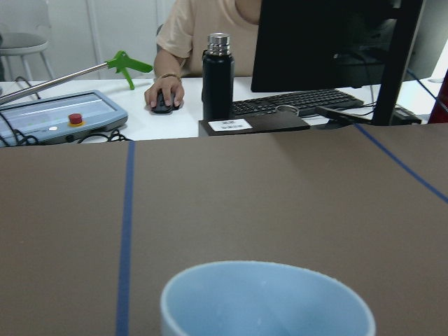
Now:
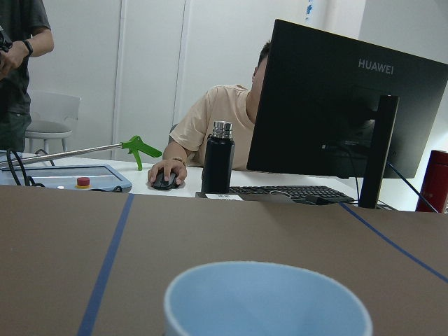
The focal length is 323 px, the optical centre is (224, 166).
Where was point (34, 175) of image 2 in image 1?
[22, 113]
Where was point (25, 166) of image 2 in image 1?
[10, 103]
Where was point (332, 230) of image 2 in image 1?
[349, 164]
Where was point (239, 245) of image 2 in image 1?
[255, 199]
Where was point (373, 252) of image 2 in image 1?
[394, 189]
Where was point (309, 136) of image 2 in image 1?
[320, 46]
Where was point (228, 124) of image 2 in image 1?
[225, 38]
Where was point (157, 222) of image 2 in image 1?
[166, 180]
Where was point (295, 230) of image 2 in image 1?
[311, 169]
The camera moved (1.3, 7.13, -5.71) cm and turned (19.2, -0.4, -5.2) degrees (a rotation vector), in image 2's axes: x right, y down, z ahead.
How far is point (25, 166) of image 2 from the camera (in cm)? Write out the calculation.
Match in image 1: (10, 103)
Lens distortion: small
With the camera's turn undone = (10, 103) rotated by (-19.2, 0.4, 5.2) degrees = (19, 194)
Shift in y = 194 − 166 = 28 px
Pixels from centre = 194 − 166 = 28 px
Depth = (focal length × move down − pixels from centre × move ahead) / shift = (323 × 7.13 − 28 × (-5.71)) / 28 = (2302.99 − (-159.88)) / 28 = 2462.87 / 28 = 88.0 cm
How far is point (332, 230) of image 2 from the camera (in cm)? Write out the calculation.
Match in image 1: (349, 164)
Lens distortion: small
With the camera's turn undone = (349, 164) rotated by (-19.2, 0.4, 5.2) degrees = (354, 289)
Shift in y = 289 − 230 = 59 px
Pixels from centre = 289 − 166 = 123 px
Depth = (focal length × move down − pixels from centre × move ahead) / shift = (323 × 7.13 − 123 × (-5.71)) / 59 = (2302.99 − (-702.33)) / 59 = 3005.32 / 59 = 50.9 cm
